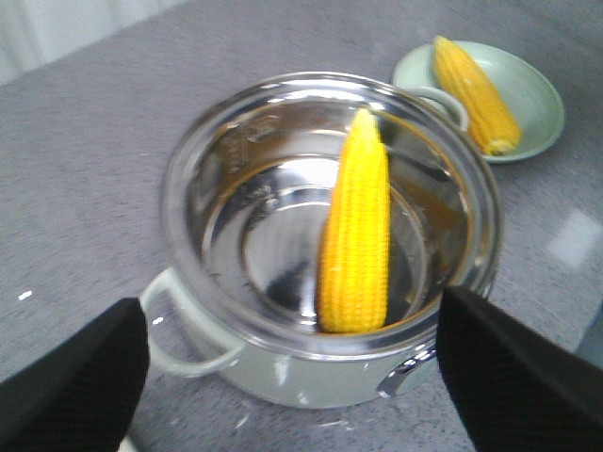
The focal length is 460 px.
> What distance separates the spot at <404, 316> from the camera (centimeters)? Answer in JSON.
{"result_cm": 36.6}
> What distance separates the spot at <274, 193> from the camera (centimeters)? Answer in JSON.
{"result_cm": 43.7}
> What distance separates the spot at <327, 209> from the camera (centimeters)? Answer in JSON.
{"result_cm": 44.9}
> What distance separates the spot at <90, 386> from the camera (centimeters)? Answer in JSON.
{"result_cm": 8.8}
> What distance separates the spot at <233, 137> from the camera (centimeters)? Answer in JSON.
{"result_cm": 37.7}
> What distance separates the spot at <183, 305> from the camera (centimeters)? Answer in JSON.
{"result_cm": 27.8}
